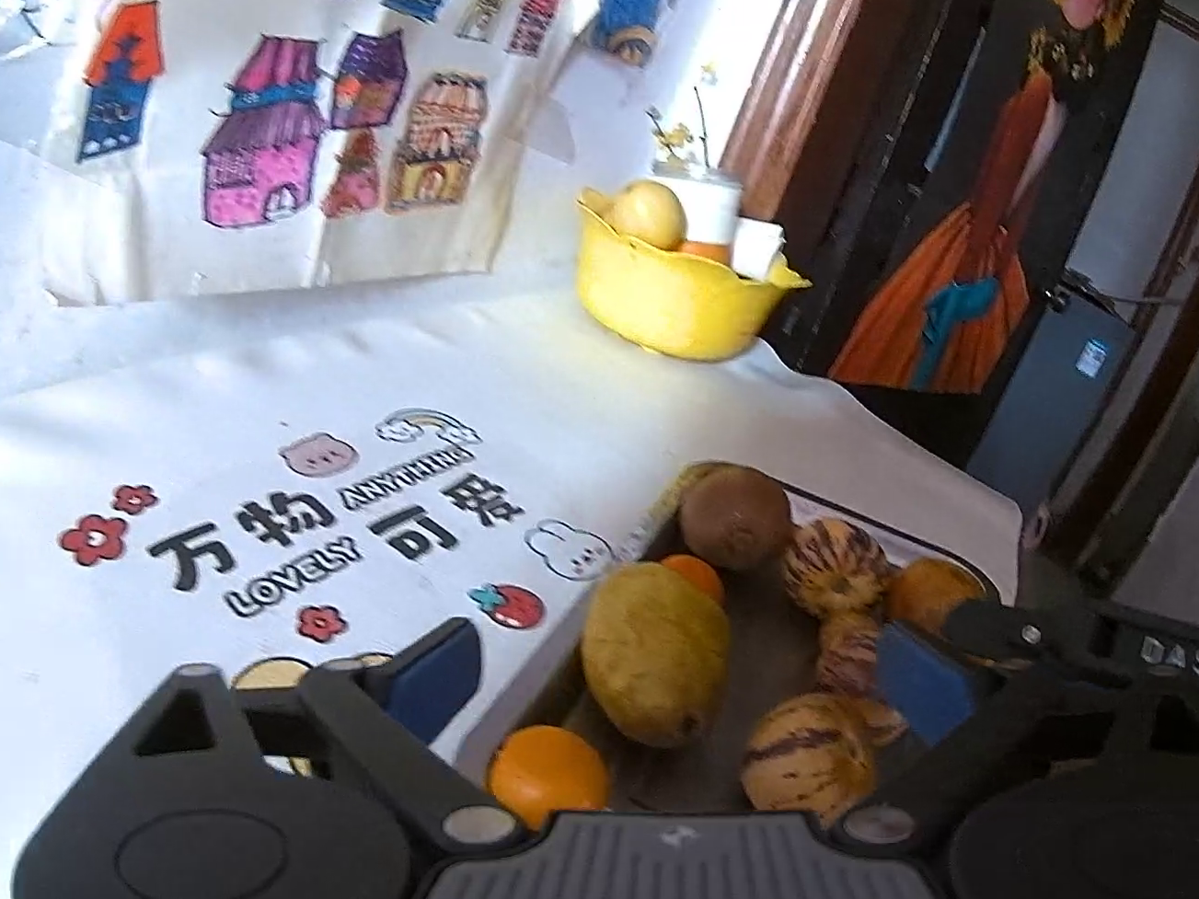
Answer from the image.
**Would you mind estimating how wide the kiwi is?**
Approximately 5.5 centimeters.

**To grasp the striped melon at (838, 569), what opening width is needed?**
Approximately 5.0 centimeters.

**what depth is the yellow bowl at**
Approximately 52.8 centimeters.

